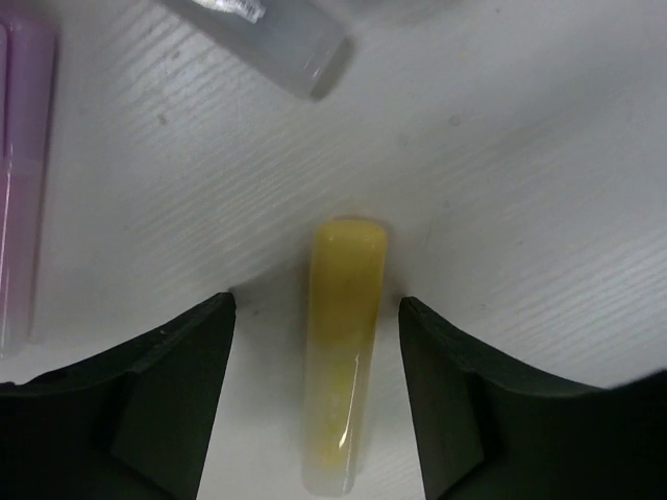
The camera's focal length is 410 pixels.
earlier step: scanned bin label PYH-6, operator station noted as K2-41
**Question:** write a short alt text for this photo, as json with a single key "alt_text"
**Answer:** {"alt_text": "dark gripper fingers on either side of a yellow, translucent stick-like object on a pale surface"}

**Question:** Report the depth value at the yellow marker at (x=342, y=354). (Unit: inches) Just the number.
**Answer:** 5.8

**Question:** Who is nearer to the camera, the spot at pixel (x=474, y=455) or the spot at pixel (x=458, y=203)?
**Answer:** spot at pixel (x=474, y=455)

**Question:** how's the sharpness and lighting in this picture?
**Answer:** a bit soft and grainy, with dim lighting

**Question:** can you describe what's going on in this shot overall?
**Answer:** a dark two-fingered gripper is positioned over a pale, faintly streaked surface, with a yellow and translucent stick-like object between its fingers. a pinkish-purple object is partly visible at the left edge, and a greyish translucent one pokes in from the top.

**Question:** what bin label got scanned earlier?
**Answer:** PYH-6

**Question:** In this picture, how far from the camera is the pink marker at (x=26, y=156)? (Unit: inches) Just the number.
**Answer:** 4.8

